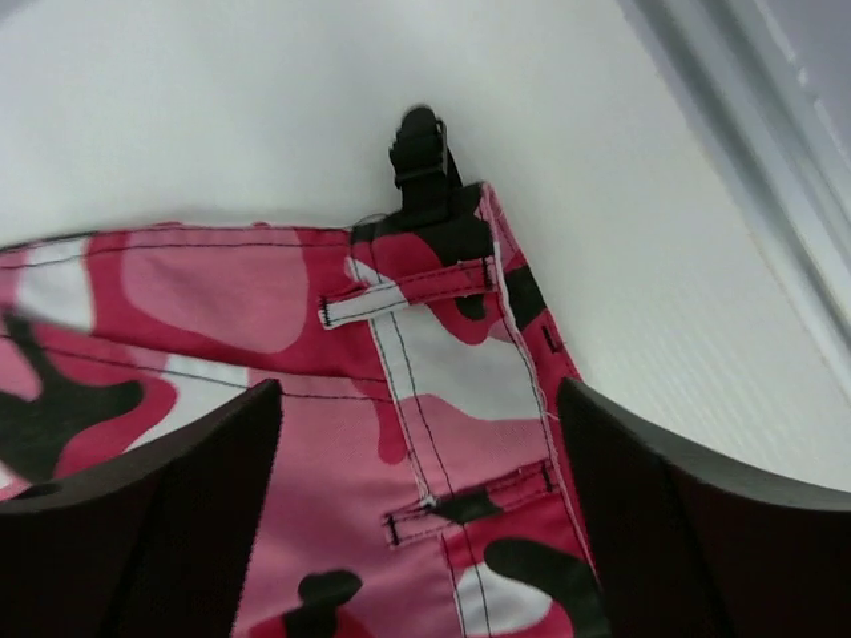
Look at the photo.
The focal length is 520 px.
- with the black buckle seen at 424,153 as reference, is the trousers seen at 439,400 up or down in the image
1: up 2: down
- 2
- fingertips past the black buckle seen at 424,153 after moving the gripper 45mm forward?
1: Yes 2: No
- 2
